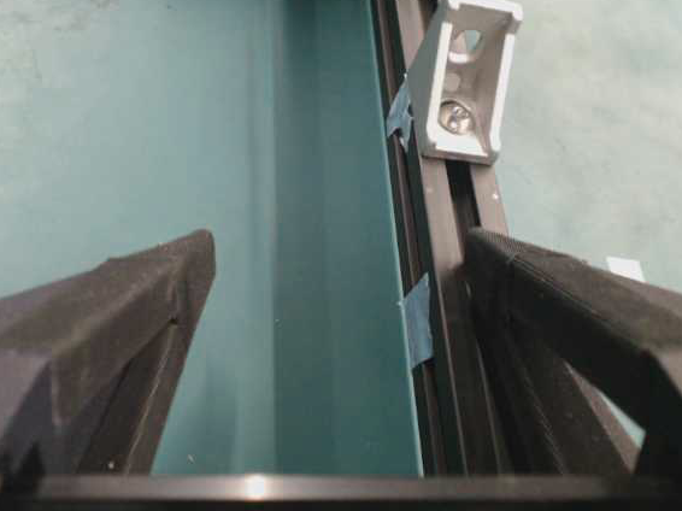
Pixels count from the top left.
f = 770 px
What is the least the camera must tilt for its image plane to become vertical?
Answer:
52°
